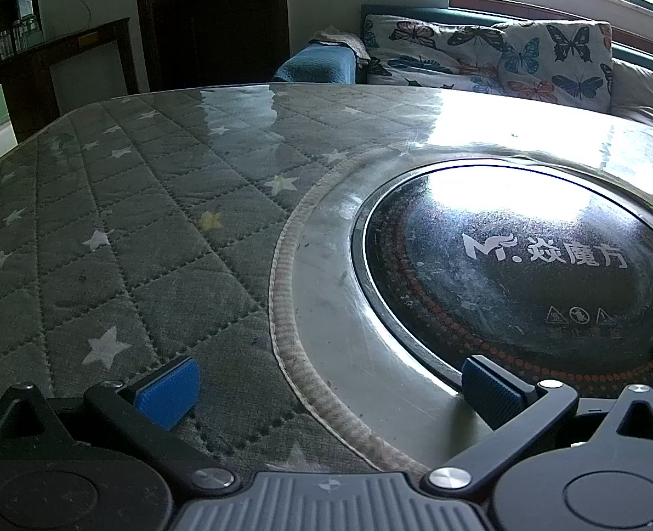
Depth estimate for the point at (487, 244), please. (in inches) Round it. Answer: 9 in.
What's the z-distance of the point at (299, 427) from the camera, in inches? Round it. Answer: 6 in.
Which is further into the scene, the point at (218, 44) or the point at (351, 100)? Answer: The point at (218, 44).
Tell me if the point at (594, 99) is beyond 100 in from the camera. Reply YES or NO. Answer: NO.
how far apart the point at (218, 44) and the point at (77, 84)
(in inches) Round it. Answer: 39 in.
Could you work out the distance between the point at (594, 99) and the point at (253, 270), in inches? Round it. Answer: 75 in.
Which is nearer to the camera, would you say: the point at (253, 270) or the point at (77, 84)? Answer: The point at (253, 270).
